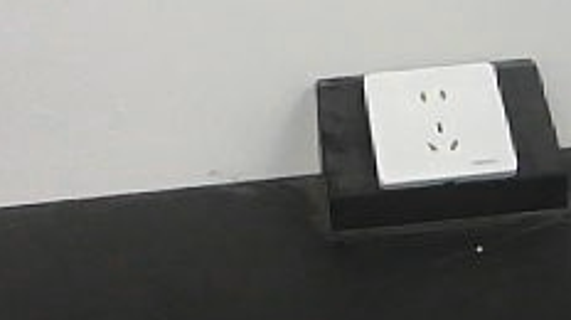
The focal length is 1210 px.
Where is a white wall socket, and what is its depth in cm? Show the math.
Location: (439, 121)
Opposite edges: (371, 132), (505, 118)
Size in the image = √((505 − 371)² + (132 − 118)²) = 135 px
Real size ≈ 8.5 cm
Distance = focal length × real size / size in the image = 1210 × 8.5 / 135 = 76.2 cm
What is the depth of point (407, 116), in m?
0.76
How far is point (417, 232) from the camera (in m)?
0.73
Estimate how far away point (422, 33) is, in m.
0.79
